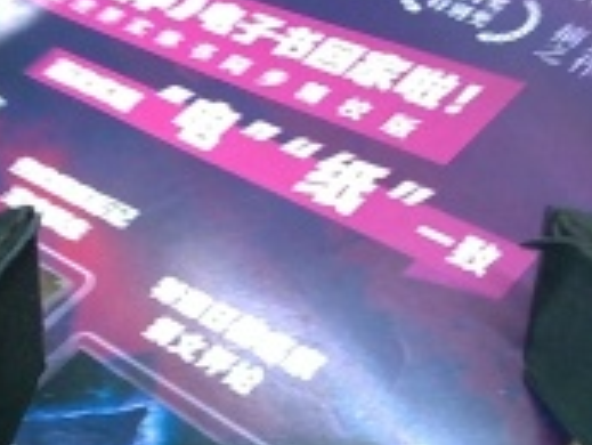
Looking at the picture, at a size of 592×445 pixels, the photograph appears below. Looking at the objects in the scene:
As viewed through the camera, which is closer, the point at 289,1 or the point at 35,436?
the point at 35,436

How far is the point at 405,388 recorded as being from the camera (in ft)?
0.360

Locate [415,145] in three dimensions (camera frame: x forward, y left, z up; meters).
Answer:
(0.134, -0.021, 0.014)

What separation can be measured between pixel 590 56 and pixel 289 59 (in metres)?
0.056

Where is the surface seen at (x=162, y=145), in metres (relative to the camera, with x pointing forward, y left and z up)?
(0.146, 0.027, 0.015)

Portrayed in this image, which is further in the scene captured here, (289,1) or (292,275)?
(289,1)

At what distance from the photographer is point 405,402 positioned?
10.9cm

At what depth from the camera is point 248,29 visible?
16.1 cm

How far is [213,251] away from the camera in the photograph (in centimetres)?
12.9

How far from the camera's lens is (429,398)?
10.9 cm

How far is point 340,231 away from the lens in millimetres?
127

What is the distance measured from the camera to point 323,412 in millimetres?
109

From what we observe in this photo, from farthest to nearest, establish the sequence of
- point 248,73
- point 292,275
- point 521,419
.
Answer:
point 248,73 → point 292,275 → point 521,419

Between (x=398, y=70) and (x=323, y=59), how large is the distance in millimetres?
16

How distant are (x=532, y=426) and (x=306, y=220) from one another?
0.049m

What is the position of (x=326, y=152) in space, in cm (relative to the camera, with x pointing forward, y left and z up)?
(13.7, -0.5, 1.3)

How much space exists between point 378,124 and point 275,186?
0.072 ft

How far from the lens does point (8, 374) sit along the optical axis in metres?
0.080

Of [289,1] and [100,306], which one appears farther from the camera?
[289,1]

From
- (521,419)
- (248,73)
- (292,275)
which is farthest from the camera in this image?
(248,73)

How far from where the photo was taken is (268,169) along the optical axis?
13.7 centimetres

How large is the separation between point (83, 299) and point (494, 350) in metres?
0.068

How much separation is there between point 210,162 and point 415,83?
4.1 cm
